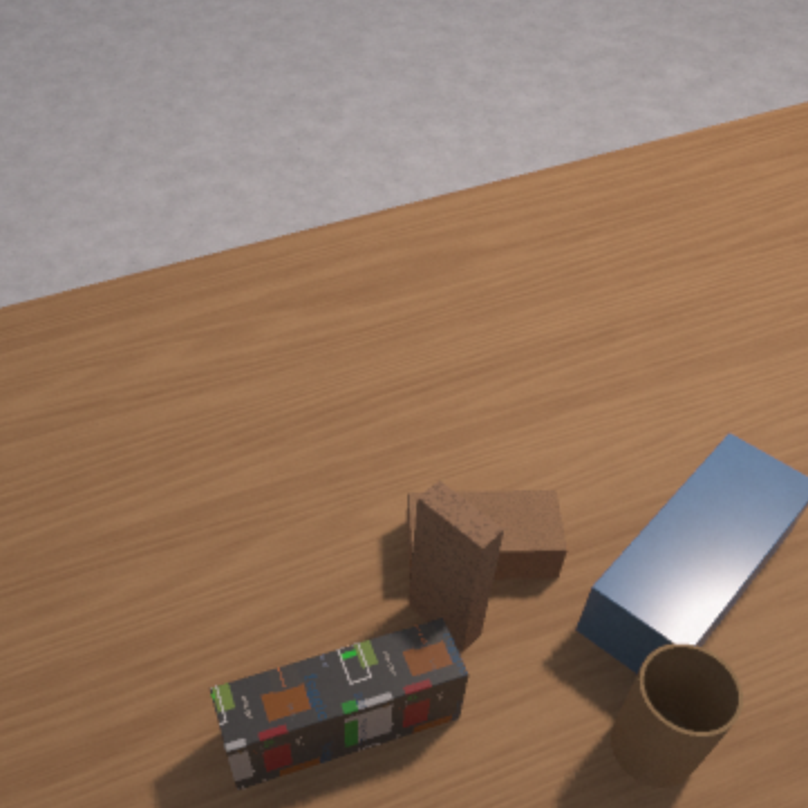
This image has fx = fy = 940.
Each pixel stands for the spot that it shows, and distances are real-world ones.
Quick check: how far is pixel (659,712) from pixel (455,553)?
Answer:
24 centimetres
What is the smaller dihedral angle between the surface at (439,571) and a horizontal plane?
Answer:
90°
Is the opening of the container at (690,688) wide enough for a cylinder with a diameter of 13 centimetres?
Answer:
no
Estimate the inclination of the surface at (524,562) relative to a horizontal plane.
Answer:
89°
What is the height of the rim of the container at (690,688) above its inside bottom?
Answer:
11 centimetres
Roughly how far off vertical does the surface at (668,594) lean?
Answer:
90°
